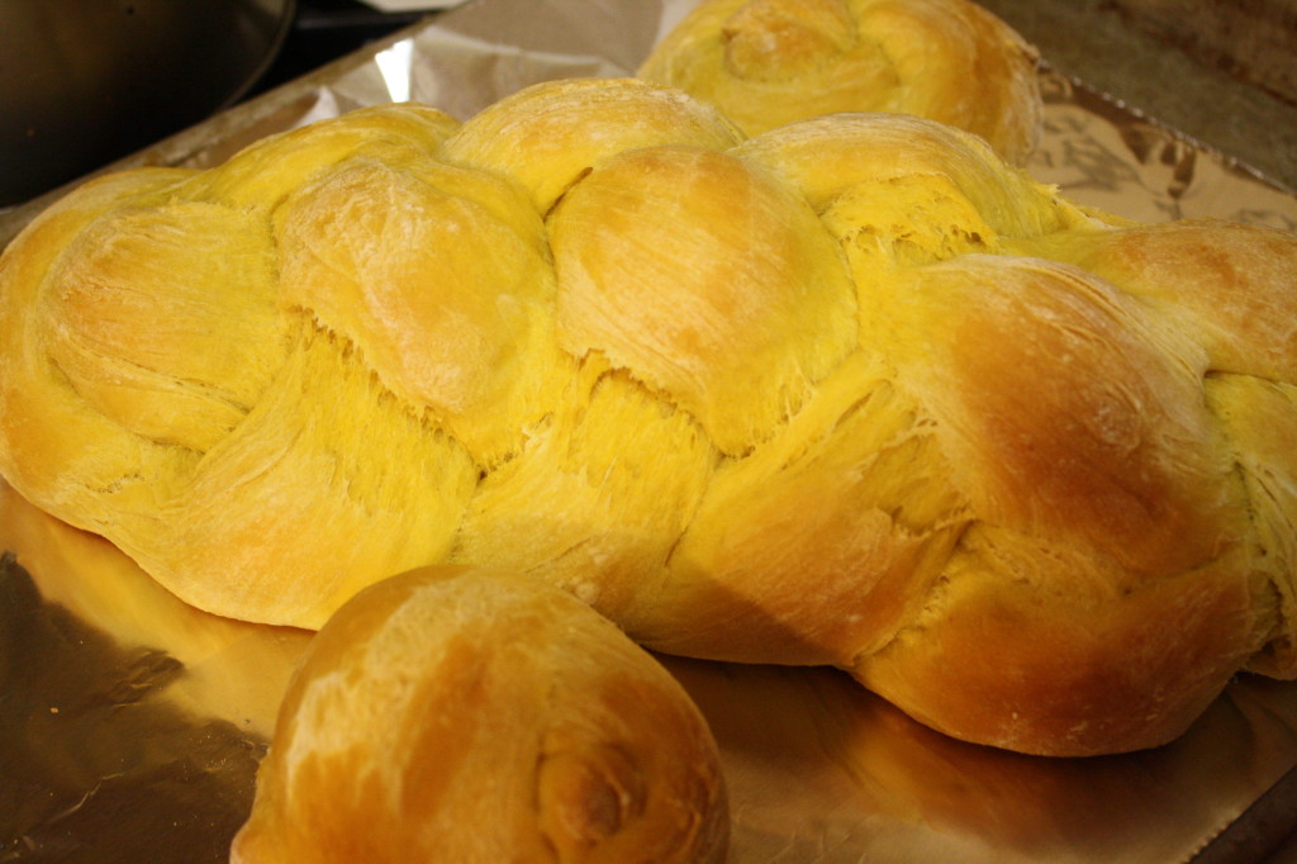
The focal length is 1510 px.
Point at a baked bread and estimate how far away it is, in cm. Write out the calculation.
Pixel: (484, 739)
Opposite edges: (278, 726), (713, 746)
Span in the image = √((713 − 278)² + (746 − 726)²) = 435 px
Actual span ≈ 8.5 cm
Distance from the camera = focal length × actual span ÷ span in the image = 1510 × 8.5 ÷ 435 = 29.5 cm
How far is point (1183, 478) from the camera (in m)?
0.328
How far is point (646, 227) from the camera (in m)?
0.341
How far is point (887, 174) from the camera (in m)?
0.364
